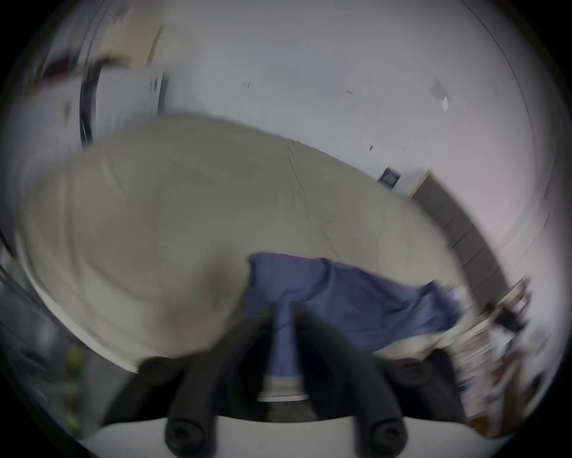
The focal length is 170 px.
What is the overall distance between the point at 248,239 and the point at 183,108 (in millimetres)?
1320

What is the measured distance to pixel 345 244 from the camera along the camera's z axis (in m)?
0.38

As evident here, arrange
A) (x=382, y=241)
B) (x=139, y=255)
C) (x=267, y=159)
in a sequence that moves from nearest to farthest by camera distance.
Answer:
(x=139, y=255) < (x=382, y=241) < (x=267, y=159)

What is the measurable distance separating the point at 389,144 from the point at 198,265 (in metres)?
1.39

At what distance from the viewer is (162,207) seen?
249 millimetres

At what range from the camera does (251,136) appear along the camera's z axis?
710 mm

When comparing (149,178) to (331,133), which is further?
(331,133)

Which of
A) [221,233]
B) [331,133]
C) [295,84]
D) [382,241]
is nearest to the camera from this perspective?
[221,233]

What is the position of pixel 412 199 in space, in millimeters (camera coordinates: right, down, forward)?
(1144, -271, 1250)

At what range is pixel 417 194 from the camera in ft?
3.93

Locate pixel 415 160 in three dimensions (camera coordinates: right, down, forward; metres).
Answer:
(1.067, -0.570, 1.054)

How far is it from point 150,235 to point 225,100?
1.15 metres

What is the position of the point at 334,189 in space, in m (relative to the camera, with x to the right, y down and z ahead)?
(0.175, -0.147, 0.588)

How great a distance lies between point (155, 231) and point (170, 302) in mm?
119

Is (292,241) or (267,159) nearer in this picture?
(292,241)

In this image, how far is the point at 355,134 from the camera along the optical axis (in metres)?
1.01

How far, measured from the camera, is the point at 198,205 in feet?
0.94

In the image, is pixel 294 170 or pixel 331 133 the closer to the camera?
pixel 294 170

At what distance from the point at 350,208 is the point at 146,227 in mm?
540

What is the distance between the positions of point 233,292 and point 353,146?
1233 mm

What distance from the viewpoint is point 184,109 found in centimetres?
90.8

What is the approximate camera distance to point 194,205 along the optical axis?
0.925 ft

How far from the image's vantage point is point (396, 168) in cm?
112.7
